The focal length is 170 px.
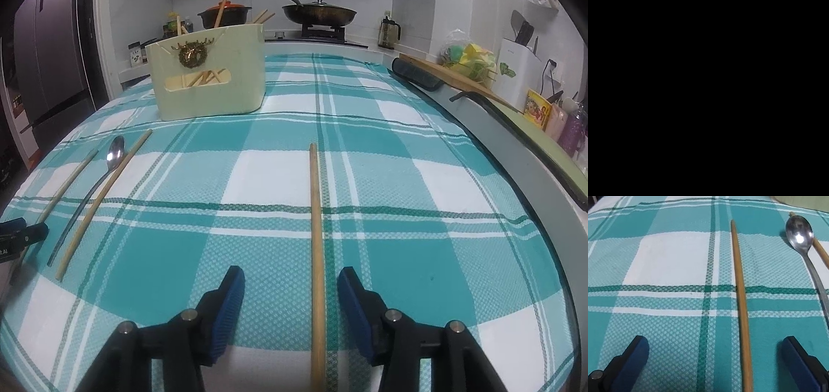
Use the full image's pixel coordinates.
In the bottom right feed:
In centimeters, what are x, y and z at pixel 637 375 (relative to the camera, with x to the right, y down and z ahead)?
(-4.3, 4.9, 9.0)

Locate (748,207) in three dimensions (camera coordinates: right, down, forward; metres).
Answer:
(0.056, -0.121, 0.218)

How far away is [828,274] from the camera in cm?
14.4

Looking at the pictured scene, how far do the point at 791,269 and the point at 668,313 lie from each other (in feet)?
0.38

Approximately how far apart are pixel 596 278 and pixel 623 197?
0.701 ft

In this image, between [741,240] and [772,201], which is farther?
[772,201]

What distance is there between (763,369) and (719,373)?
2.8 cm

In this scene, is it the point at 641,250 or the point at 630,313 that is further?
the point at 641,250

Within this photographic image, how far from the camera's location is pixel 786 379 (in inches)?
3.73

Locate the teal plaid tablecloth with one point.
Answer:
[631, 262]

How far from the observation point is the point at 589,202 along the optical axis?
611mm

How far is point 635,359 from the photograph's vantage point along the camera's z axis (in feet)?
0.29

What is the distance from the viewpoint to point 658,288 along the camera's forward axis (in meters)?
0.14

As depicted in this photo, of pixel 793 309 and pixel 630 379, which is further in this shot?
pixel 793 309

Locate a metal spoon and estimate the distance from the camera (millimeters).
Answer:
(799,235), 158 millimeters

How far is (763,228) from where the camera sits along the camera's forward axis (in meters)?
0.19

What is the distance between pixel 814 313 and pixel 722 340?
7.8 centimetres

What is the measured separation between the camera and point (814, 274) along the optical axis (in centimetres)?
14.5

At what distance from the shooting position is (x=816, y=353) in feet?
0.34

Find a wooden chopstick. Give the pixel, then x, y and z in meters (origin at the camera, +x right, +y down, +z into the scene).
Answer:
[741,313], at (0.024, 0.014, 0.125)
